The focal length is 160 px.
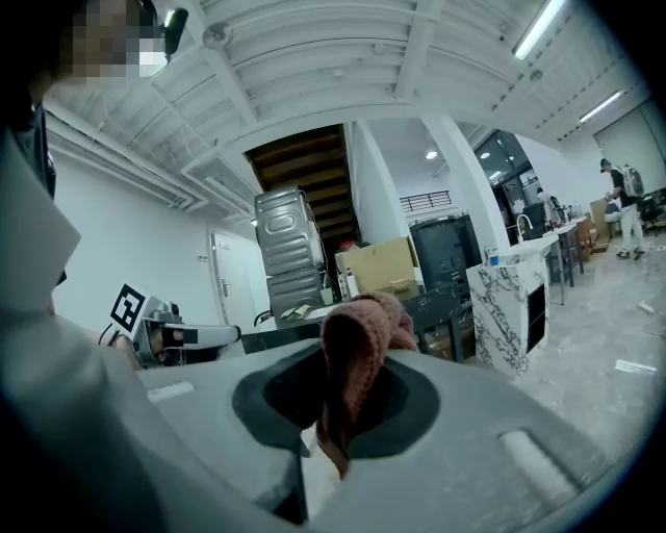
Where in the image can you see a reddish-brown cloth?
(358, 327)

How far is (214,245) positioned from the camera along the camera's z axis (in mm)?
2465

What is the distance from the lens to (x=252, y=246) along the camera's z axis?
3.762m

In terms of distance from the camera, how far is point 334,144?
1.822m

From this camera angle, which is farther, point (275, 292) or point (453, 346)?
point (275, 292)

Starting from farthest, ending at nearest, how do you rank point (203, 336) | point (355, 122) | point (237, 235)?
point (237, 235)
point (355, 122)
point (203, 336)

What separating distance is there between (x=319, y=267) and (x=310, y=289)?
0.226m

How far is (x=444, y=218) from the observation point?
1429 millimetres

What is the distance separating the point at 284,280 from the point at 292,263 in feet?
0.557

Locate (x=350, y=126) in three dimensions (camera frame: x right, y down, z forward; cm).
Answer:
(17.6, -178.1, 168.2)

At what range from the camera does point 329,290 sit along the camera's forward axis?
1.065 metres

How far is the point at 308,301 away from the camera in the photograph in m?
1.359

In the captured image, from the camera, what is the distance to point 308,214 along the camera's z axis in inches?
63.21

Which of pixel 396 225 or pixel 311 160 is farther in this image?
pixel 311 160

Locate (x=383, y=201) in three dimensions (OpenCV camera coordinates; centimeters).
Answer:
(48.6, -63.7, 154.5)

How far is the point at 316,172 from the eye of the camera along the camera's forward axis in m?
2.127

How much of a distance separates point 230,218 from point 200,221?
64.7 centimetres

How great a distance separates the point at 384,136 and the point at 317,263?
7.859 ft
